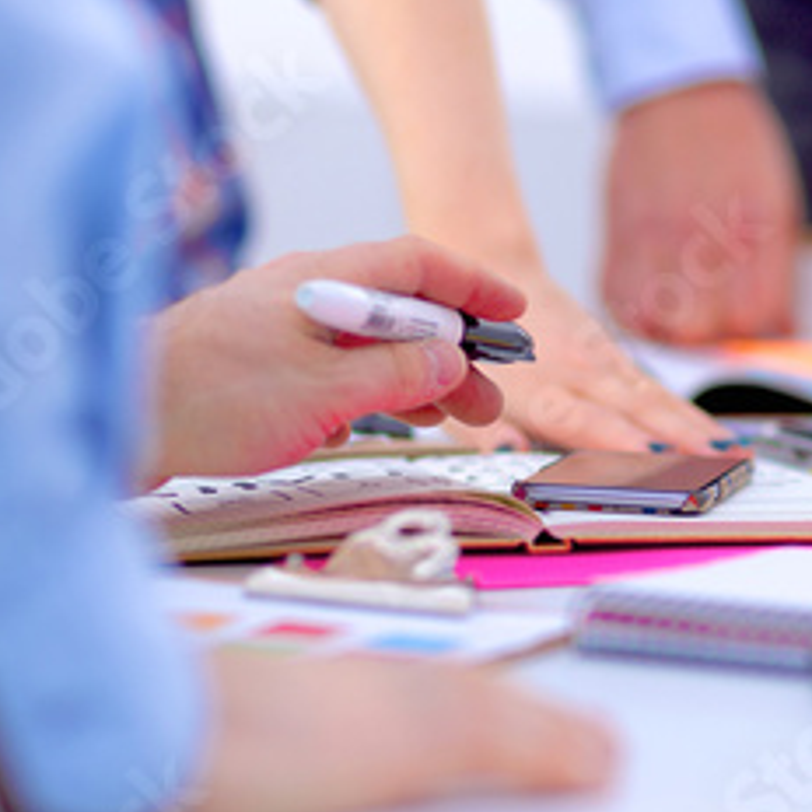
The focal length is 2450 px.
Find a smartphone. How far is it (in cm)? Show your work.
Position in the image: (635, 484)
Endpoints: (512, 488), (750, 477)
Apparent size = √((750 − 512)² + (488 − 477)²) = 238 px
True size ≈ 9.4 cm
Distance from the camera = focal length × true size / apparent size = 2450 × 9.4 / 238 = 96.8 cm
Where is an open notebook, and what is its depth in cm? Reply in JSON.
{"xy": [498, 516], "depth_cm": 90.7}
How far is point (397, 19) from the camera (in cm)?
126.6
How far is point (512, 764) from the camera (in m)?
0.660
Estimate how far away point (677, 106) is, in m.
1.710
